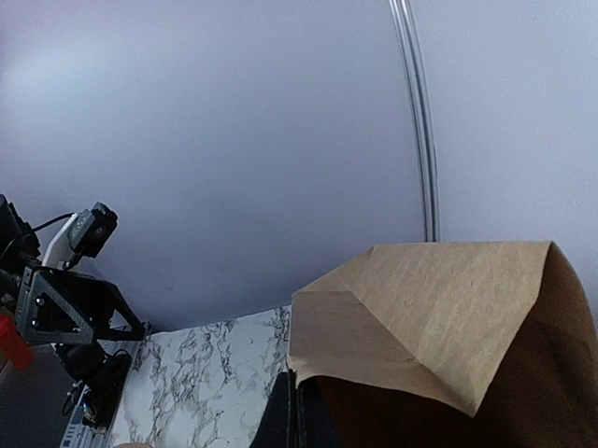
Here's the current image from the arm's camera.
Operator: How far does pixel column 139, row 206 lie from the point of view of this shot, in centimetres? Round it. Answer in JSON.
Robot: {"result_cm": 63}
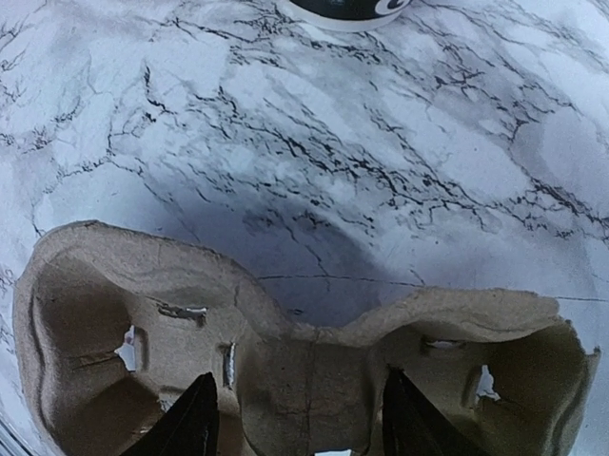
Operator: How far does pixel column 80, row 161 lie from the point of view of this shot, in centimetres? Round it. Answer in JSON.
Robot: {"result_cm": 13}
